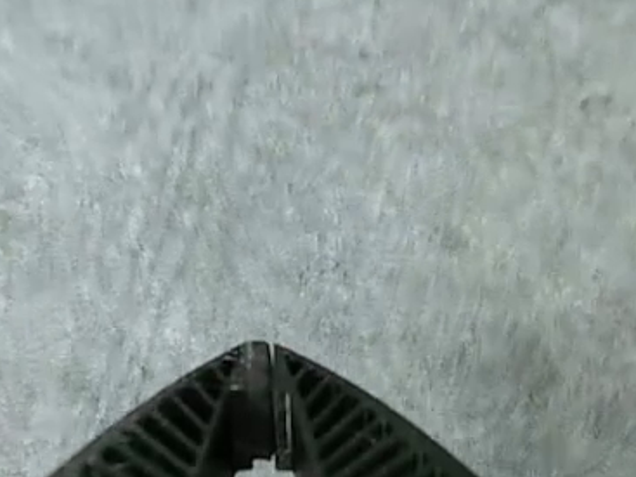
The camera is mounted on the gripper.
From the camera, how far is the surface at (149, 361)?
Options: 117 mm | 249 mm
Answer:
249 mm
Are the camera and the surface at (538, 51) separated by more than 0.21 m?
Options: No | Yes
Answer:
Yes
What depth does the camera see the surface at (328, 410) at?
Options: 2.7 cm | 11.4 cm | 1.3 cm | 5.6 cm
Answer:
11.4 cm
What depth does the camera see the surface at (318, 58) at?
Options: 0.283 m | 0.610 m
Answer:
0.283 m
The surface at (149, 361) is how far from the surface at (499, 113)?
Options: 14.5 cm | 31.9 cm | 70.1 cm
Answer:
14.5 cm
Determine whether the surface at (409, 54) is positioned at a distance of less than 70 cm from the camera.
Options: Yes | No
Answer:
Yes
